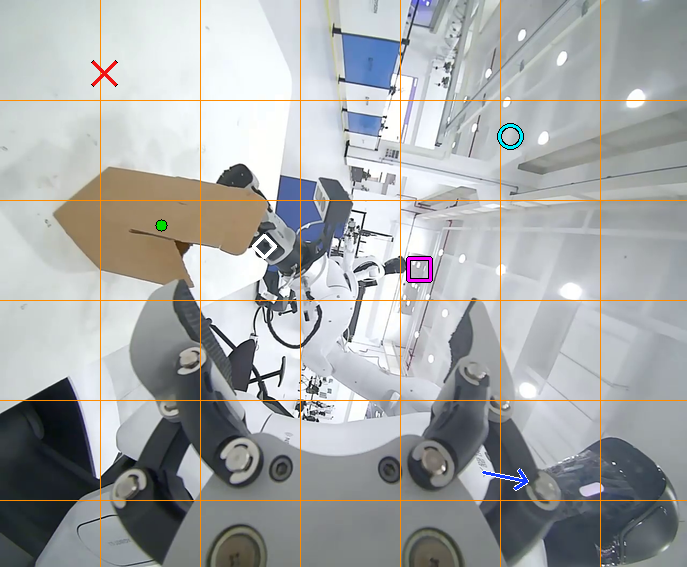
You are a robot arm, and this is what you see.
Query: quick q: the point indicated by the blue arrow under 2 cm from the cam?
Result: no
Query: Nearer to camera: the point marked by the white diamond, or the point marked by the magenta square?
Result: point marked by the white diamond
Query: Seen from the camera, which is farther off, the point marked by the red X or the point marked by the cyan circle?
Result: point marked by the cyan circle
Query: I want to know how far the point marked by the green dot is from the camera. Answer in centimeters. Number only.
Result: 22.0
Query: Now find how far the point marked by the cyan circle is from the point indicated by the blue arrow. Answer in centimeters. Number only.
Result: 687.9
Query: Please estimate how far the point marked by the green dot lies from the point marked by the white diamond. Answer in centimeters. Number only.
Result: 12.5
